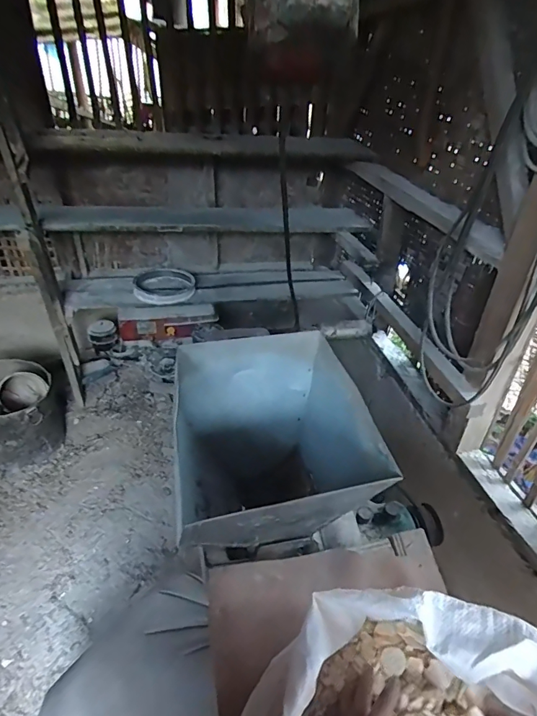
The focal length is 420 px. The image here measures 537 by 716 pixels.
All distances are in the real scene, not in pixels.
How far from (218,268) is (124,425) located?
917 millimetres

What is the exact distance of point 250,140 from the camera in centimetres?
160.2

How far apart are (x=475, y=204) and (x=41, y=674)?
167.7 centimetres

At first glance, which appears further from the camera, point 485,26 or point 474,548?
point 474,548

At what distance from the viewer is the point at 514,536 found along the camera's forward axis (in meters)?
1.10

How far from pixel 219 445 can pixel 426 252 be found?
109.7cm

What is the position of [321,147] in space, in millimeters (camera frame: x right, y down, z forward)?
(230, -912, 1815)

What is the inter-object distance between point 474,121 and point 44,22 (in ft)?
4.44

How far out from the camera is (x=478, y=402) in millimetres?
1096

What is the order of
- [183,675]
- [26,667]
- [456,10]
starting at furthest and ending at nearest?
[26,667]
[456,10]
[183,675]

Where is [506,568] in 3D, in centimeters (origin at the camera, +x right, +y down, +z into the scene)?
(62.4, 55.2, 109.6)

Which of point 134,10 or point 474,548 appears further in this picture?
point 134,10

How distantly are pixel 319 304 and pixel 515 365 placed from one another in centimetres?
105.6

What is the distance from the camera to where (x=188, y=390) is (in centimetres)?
60.5

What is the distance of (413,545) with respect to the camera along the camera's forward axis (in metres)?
0.59

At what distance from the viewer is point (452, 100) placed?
115.7cm

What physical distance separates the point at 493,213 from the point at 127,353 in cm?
157.8

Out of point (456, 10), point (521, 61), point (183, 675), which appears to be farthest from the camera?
point (456, 10)

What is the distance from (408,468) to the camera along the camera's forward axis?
1.45m

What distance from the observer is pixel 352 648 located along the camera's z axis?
0.49 m

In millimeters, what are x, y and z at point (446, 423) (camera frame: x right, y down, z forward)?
(570, 209, 1335)

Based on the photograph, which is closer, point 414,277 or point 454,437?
point 454,437

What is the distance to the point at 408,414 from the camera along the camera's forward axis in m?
1.52
